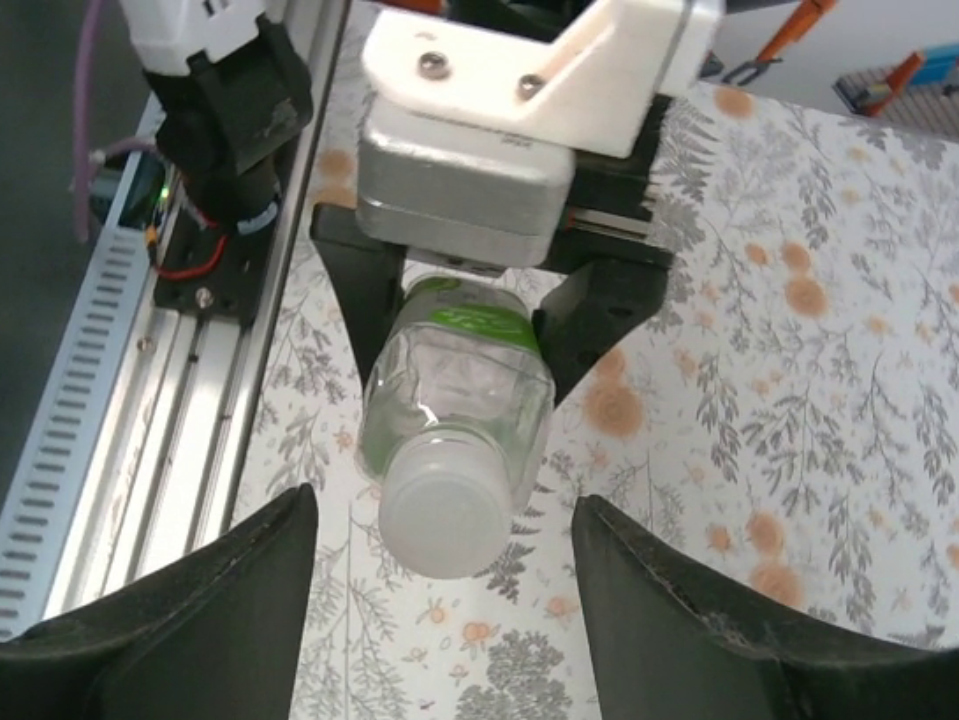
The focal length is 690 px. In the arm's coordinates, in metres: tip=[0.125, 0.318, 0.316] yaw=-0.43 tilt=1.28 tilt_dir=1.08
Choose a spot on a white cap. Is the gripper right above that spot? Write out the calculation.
White cap: pixel (447, 506)
Going straight down, the gripper lands at: (430, 528)
Error right in the picture ≈ 0.003 m
Error up in the picture ≈ 0.005 m
Picture right, in the arm's axes = (cos(yaw), sin(yaw)) = (cos(-0.43), sin(-0.43)) = (0.909, -0.417)
Picture up, in the arm's axes = (-sin(yaw), cos(yaw)) = (0.417, 0.909)
Move = error right × picture right + error up × picture up = 0.003 × (0.909, -0.417) + 0.005 × (0.417, 0.909) = (0.005, 0.003) m
Goal = tip + move = (0.125, 0.318) + (0.005, 0.003) = (0.130, 0.321) m
Length of the move = √(0.005² + 0.003²) = 0.006 m
Lined up (within 0.02 m)? 0.006 < 0.02, so yes
